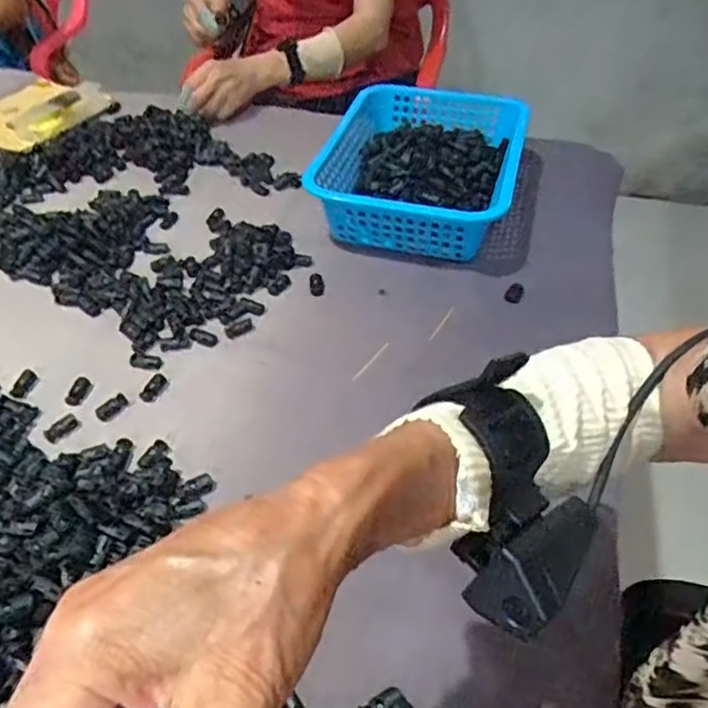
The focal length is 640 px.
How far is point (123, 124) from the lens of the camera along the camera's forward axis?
924 millimetres

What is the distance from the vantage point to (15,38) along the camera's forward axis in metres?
1.185

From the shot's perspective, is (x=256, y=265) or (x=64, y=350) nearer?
(x=64, y=350)

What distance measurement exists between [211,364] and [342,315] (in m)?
0.140

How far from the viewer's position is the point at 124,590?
170 mm

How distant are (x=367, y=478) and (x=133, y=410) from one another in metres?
0.398

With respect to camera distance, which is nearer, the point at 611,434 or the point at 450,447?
the point at 450,447

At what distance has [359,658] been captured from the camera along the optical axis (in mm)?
413

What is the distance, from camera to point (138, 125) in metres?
0.918

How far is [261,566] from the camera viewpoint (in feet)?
0.579

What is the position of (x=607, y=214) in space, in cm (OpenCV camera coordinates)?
(42.2, -23.2, 107.0)

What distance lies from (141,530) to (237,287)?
29.5 centimetres

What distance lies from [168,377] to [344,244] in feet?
0.872

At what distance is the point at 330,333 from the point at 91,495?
26.7 centimetres

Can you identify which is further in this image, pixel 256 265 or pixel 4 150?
pixel 4 150

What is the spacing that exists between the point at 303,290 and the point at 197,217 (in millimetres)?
193

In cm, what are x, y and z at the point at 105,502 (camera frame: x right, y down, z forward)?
(-18.1, 10.8, 47.0)

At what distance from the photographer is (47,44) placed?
1.238 meters

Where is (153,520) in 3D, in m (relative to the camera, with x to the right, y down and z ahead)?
(-0.145, 0.120, 0.466)

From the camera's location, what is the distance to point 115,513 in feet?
1.522

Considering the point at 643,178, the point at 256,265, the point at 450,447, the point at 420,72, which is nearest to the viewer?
the point at 450,447

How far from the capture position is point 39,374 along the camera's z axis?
23.20 inches

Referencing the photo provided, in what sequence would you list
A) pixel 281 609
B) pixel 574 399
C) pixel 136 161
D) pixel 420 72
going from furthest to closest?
pixel 420 72, pixel 136 161, pixel 574 399, pixel 281 609
